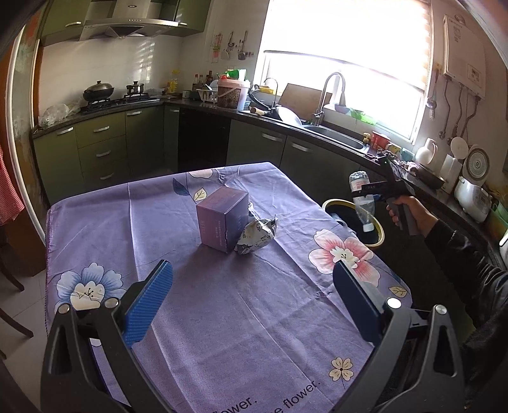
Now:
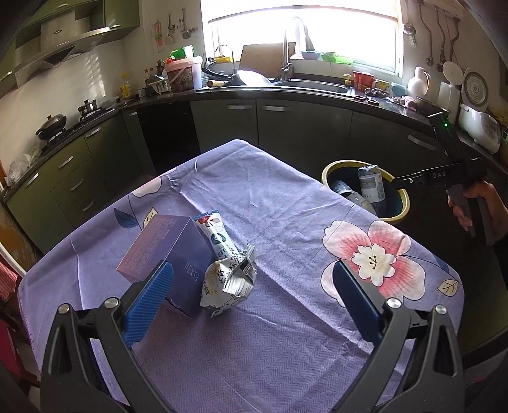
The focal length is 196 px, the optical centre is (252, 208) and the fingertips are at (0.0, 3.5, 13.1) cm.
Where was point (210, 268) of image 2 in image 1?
[250, 224]
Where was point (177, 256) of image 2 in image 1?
[231, 214]
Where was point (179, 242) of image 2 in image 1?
[236, 206]
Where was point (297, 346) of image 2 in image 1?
[289, 285]
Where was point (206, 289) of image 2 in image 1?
[244, 235]
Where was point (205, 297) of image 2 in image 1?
[242, 239]
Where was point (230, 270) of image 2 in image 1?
[264, 224]
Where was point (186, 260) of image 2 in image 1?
[236, 217]
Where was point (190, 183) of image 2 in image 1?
[232, 181]
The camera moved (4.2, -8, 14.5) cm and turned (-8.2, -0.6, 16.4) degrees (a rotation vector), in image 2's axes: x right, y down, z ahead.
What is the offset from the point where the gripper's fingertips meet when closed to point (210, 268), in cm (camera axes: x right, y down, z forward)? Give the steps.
Same point in image 1: (250, 224)
Lens distortion: small
Without the rotation = (250, 224) rotated by (8.2, 0.6, -16.4) degrees = (253, 196)
Parallax in y = 196 - 268 = -72 px
Pixels from centre = 196 - 208 = -12 px
Depth = (focal length * move down - pixels from centre * move ahead) / parallax = (196 * (-8) - (-12) * 14.5) / (-72) = (-1568 - (-174)) / (-72) = -1394 / (-72) = 19.4 cm
Right of the camera ≈ -4.3 cm
Down from the camera ≈ 6.2 cm
Offset = (right, down, depth) - fingertips = (-4.3, 6.2, 19.4) - (0.0, 3.5, 13.1) = (-4.3, 2.7, 6.3) cm
Would the fingertips close on that exact spot? no
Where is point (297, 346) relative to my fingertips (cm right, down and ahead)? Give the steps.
Same point in image 1: (289, 285)
Lens distortion: too large to triangulate
Depth ≈ 15.5 cm
Right of the camera ≈ 4.5 cm
Down from the camera ≈ 13.7 cm
Offset = (right, down, depth) - fingertips = (4.5, 13.7, 15.5) - (0.0, 3.5, 13.1) = (4.5, 10.2, 2.4) cm
Would the fingertips close on that exact spot? no
